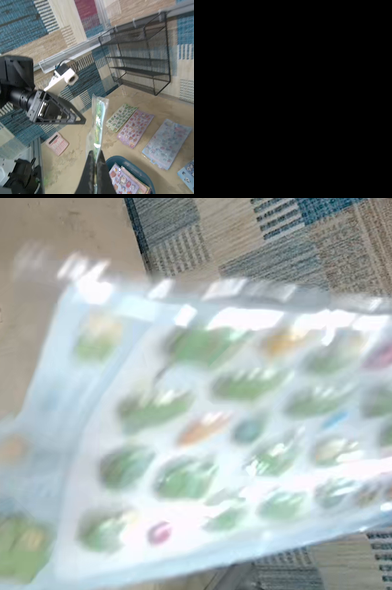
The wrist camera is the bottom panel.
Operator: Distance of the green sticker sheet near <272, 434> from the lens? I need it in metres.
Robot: Around 0.149 m.
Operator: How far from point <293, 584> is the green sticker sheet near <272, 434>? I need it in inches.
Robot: I get 29.1 in.
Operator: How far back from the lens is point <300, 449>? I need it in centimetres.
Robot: The depth is 16.3 cm.
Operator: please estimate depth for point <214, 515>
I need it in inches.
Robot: It's 6.2 in away.
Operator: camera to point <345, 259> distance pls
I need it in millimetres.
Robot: It's about 732 mm away.
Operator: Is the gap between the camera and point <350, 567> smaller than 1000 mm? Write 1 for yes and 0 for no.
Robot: 1
